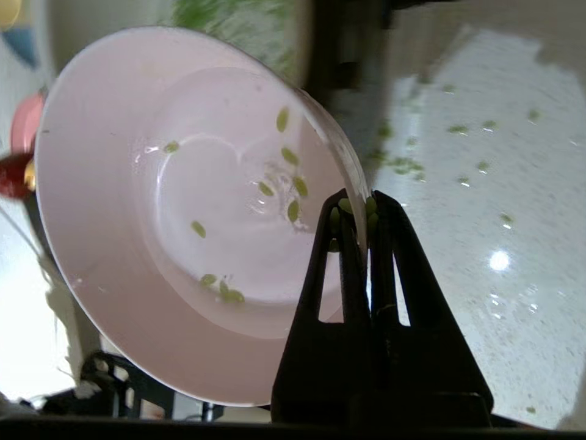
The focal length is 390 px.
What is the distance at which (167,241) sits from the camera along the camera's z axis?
19.4 cm

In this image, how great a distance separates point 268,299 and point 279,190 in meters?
0.051

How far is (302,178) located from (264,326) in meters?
0.070

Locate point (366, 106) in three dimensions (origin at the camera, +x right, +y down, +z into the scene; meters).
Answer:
(0.074, -0.113, 0.387)

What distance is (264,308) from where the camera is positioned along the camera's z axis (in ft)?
0.601

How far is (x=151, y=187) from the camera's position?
18.7 centimetres

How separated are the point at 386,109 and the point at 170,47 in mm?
282

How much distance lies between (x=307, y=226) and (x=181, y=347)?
79 mm

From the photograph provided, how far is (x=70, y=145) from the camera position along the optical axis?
16.4 cm

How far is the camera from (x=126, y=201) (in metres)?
0.186

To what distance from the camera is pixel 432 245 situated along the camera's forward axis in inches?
15.12

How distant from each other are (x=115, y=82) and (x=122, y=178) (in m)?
0.046

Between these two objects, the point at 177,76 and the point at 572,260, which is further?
the point at 572,260

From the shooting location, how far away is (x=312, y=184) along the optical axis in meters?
0.160

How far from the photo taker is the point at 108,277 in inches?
7.25

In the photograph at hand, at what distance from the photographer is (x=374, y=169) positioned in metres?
0.399

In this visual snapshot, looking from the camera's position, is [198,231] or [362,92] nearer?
[198,231]

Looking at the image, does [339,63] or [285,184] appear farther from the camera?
[339,63]

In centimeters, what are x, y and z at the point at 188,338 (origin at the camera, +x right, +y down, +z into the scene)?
(-4.7, 5.4, 18.3)

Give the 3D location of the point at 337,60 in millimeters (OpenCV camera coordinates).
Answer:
(43, -153, 375)

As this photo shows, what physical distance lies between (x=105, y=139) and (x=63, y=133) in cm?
1.5
